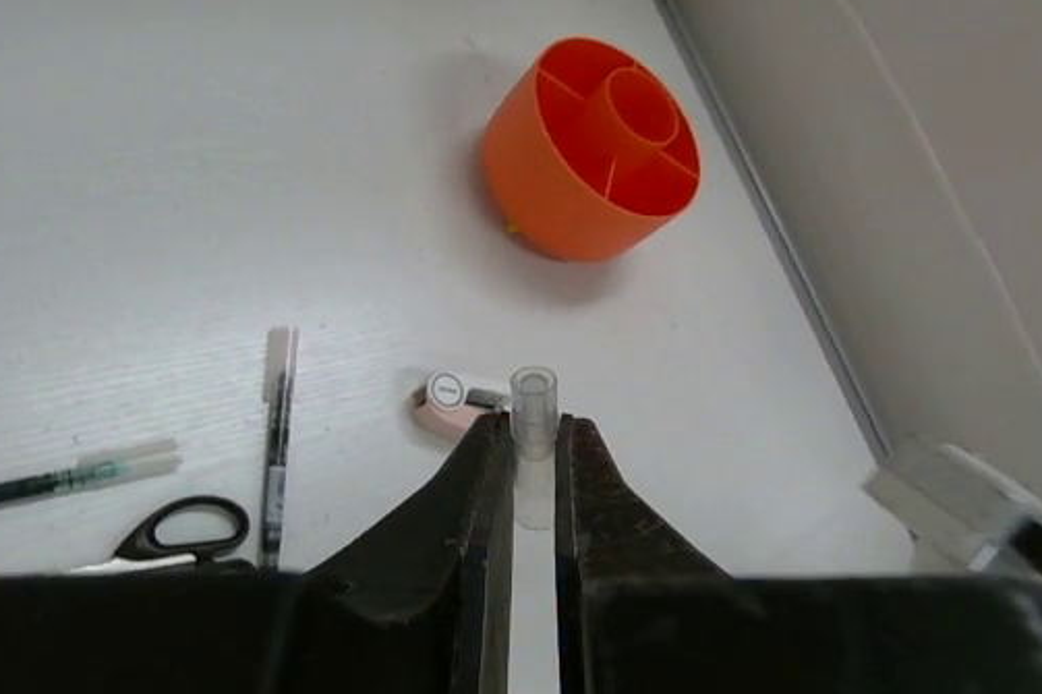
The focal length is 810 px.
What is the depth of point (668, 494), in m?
0.597
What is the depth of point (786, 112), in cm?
84.1
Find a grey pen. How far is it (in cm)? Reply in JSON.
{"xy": [278, 440], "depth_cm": 44.3}
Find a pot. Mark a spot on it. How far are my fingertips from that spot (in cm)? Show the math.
Where the fingertips would meet: at (541, 431), depth ≈ 14.9 cm
Pot: at (527, 187), depth ≈ 55.6 cm
Ahead = object depth - fingertip depth = 55.6 - 14.9 = 40.7 cm
Right of the fingertips ≈ -2.6 cm
Down from the fingertips ≈ -12.3 cm
Straight-line distance = sqrt(ahead^2 + right^2 + down^2) = sqrt(40.7^2 + (-2.6)^2 + (-12.3)^2) = 42.6 cm
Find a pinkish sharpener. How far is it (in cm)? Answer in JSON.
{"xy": [446, 398], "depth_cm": 49.1}
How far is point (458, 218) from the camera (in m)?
0.581
